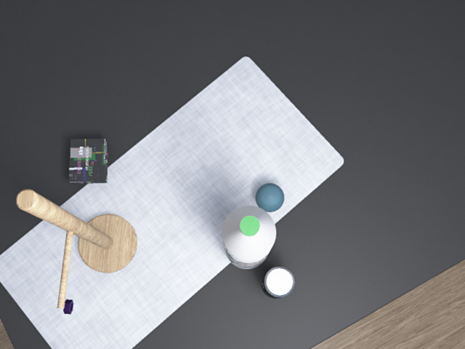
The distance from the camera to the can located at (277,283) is 1.1 metres.
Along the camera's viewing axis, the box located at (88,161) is 1.3 metres out.
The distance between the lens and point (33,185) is 1.3 metres.
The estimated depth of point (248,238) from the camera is 1.0 metres.
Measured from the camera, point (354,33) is 1.3 metres away.
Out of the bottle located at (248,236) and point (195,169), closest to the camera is the bottle located at (248,236).
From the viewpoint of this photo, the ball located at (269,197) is 1.2 metres away.
